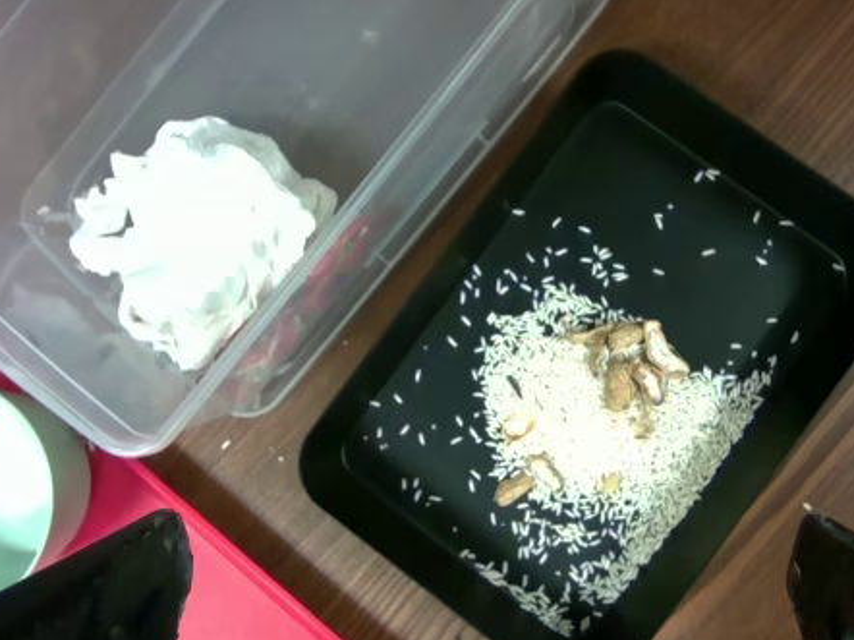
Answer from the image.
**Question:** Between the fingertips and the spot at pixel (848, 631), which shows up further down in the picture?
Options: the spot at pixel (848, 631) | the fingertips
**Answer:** the spot at pixel (848, 631)

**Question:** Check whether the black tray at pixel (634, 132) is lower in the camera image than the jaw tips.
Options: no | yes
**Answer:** no

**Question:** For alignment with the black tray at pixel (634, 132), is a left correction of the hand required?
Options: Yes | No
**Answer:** No

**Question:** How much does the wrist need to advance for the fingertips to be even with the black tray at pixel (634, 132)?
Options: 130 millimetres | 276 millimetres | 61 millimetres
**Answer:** 276 millimetres

